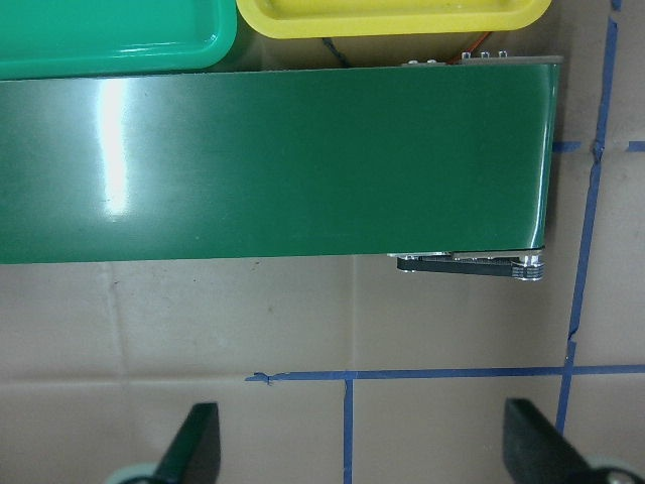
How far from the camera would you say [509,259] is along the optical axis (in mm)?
407

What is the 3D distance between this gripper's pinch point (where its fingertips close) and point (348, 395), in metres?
0.373

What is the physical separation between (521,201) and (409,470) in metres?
0.346

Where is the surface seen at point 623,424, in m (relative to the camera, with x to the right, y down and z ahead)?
(0.338, 0.212, 0.530)

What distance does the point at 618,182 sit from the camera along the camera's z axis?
45.4 centimetres

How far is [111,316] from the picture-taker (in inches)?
19.17

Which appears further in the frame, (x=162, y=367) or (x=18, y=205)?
(x=162, y=367)

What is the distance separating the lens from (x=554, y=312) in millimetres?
491

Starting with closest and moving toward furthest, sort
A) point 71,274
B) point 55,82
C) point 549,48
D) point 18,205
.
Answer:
point 55,82 < point 18,205 < point 549,48 < point 71,274

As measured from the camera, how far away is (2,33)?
409mm

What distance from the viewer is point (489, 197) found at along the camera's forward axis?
383 millimetres

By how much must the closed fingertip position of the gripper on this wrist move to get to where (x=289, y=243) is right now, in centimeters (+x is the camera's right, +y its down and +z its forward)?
(-4.3, -5.6, 23.1)

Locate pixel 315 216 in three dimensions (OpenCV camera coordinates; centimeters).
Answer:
(-1.0, -1.9, 38.5)

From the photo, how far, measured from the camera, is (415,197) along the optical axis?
38.2 cm

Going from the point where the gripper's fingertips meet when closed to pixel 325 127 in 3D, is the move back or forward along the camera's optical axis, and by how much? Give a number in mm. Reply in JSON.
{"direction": "forward", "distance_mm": 207}

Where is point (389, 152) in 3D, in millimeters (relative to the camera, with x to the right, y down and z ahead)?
(49, -69, 373)

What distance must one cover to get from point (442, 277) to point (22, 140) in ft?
1.294

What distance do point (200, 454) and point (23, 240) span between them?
347 millimetres

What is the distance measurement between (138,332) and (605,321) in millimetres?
496

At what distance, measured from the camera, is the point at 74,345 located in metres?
0.496

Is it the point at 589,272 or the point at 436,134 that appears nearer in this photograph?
the point at 436,134

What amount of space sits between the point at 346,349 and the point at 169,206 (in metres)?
0.239

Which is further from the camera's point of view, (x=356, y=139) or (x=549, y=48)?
(x=549, y=48)

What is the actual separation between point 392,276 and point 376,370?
10.9cm

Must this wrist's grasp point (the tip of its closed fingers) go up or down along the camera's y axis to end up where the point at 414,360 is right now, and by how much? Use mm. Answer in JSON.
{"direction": "down", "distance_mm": 72}

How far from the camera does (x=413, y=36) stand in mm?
418

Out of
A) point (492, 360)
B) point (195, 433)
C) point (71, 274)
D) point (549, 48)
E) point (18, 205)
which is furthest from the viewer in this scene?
point (492, 360)
